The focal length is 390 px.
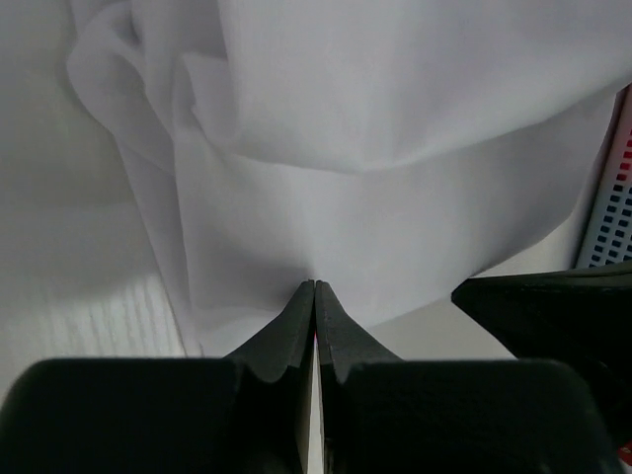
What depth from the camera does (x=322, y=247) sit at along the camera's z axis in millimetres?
160

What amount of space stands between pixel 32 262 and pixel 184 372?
12.4cm

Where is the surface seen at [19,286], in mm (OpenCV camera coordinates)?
(-97, 14, 124)

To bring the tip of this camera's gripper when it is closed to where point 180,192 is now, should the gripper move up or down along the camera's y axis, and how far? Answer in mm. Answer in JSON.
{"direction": "up", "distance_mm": 34}

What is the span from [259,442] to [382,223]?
5.69 inches

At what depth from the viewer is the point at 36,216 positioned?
0.121 m

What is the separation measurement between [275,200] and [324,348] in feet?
0.235

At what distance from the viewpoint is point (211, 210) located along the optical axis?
0.131 m

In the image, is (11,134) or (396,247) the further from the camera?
(396,247)

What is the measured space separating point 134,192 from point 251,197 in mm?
41

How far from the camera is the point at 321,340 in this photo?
0.090 metres

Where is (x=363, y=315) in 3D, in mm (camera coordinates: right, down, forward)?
(22, 35, 188)

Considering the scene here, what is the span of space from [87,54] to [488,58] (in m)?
0.130

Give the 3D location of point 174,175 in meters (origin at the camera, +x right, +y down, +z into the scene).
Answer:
(-0.050, -0.024, 0.135)

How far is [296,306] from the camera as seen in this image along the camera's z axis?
110mm

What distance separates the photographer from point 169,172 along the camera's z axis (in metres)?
0.135

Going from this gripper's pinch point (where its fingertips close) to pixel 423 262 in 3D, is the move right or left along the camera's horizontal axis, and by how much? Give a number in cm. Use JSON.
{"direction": "right", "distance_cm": 5.5}

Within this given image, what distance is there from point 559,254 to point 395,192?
30.0cm

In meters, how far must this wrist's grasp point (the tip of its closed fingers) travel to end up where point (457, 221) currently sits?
0.097

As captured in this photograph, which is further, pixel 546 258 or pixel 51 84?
pixel 546 258

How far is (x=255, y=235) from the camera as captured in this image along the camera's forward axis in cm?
14.1

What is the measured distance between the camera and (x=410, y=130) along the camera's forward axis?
127 mm

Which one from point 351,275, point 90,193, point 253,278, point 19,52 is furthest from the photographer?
point 351,275

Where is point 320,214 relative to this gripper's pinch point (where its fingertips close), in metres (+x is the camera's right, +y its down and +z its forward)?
(0.002, -0.029, 0.007)

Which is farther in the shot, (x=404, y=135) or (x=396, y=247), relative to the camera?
(x=396, y=247)

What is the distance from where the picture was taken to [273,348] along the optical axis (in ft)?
0.268

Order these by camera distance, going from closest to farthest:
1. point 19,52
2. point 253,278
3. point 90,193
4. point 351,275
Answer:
point 19,52 → point 90,193 → point 253,278 → point 351,275
